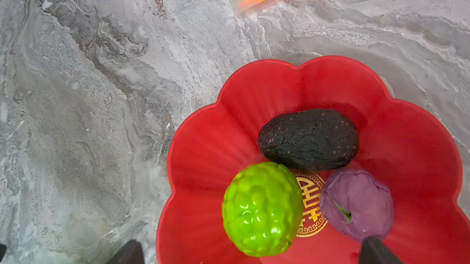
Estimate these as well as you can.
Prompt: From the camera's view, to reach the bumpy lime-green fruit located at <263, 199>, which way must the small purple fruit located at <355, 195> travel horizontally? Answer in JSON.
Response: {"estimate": "left"}

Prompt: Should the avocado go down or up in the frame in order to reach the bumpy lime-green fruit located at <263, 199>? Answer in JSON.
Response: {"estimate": "down"}

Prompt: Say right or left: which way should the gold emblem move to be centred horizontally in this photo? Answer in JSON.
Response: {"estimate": "left"}

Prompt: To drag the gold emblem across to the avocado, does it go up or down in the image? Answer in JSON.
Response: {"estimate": "up"}

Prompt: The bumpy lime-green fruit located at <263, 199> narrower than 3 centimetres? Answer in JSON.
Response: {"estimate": false}

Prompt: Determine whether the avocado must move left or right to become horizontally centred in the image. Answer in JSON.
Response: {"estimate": "left"}

